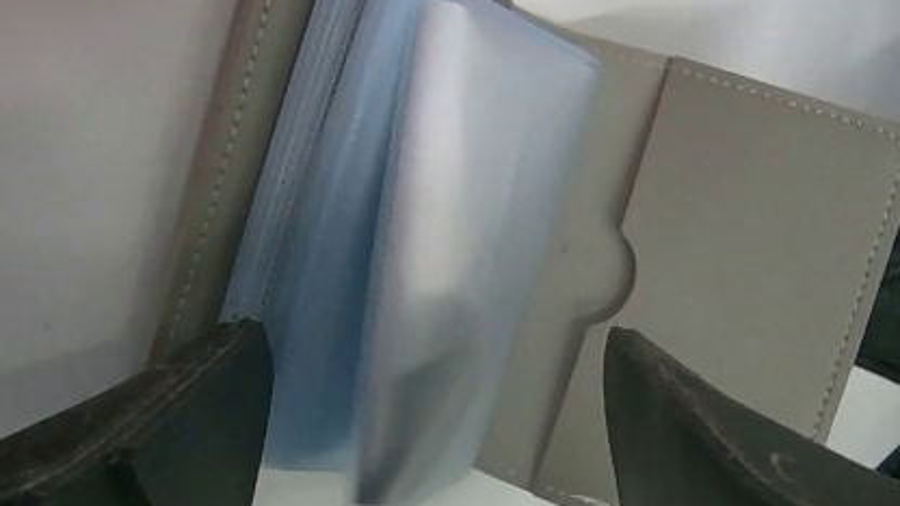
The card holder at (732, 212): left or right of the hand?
right
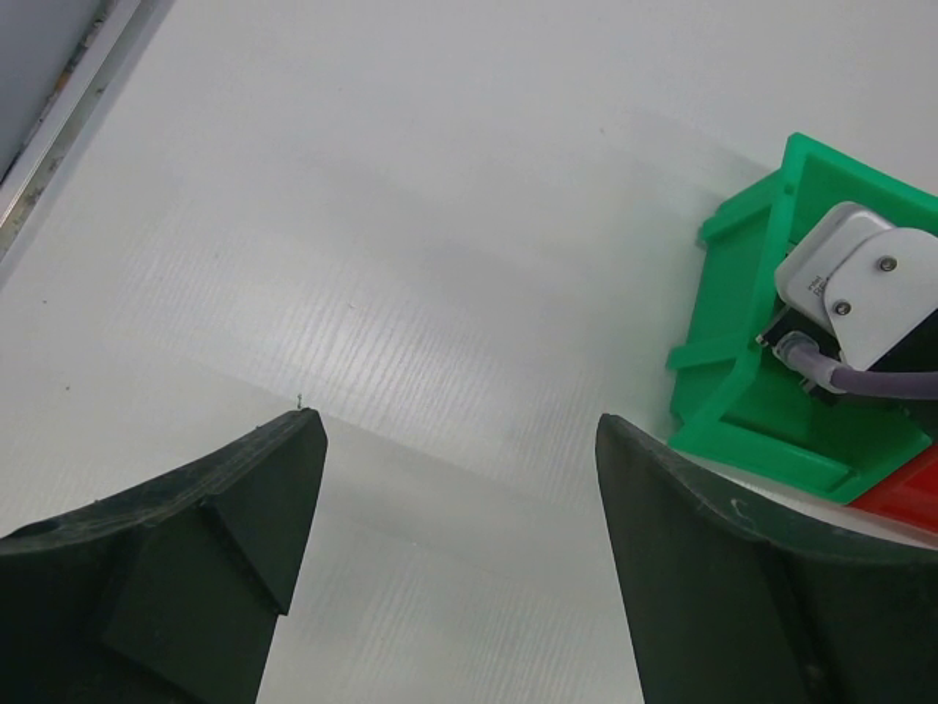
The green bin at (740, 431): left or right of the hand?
right
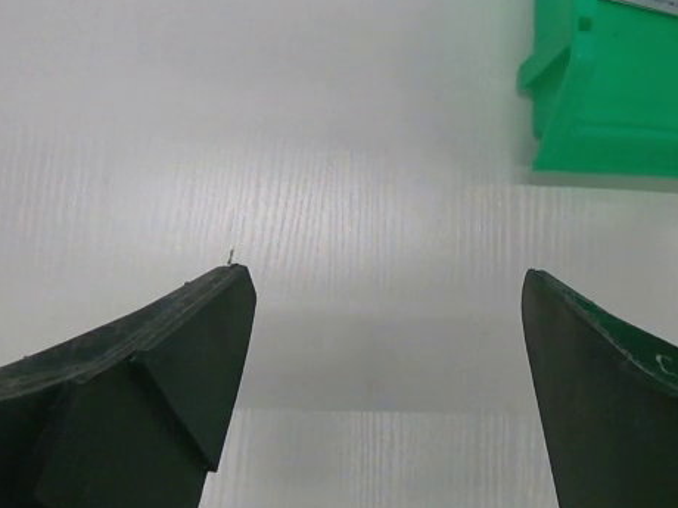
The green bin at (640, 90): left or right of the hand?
right
